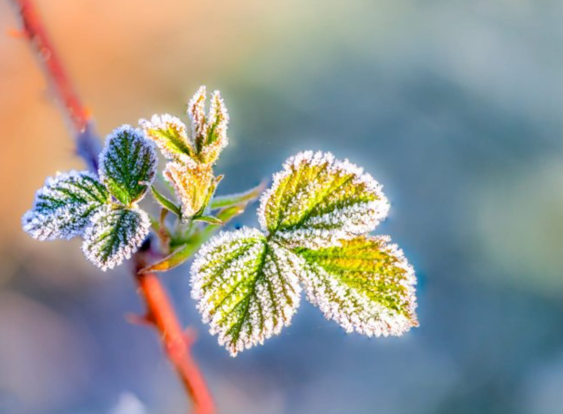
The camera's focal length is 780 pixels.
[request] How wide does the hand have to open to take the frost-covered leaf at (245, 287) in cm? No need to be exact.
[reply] about 2 centimeters
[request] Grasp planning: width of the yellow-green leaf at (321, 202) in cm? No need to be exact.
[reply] about 2 centimeters
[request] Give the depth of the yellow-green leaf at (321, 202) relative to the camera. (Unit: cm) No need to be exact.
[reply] about 17 centimeters
